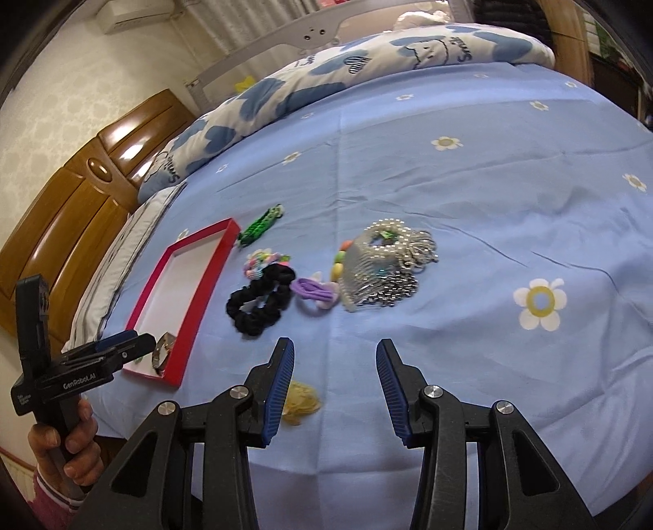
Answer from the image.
depth from camera for the surface at 376,264
Answer in cm. Answer in a sentence.

The surface at 376,264 lies at roughly 23.1 cm from the camera.

Which has the larger depth value, the surface at 356,461 or the surface at 473,264? Answer in a sentence.

Of the surface at 356,461 and the surface at 473,264, the camera is farther from the surface at 473,264.

need distance the surface at 356,461 to the surface at 376,264
Answer in cm. Answer in a sentence.

Measured point to point, the surface at 356,461 and the surface at 376,264 are 16.8 cm apart.

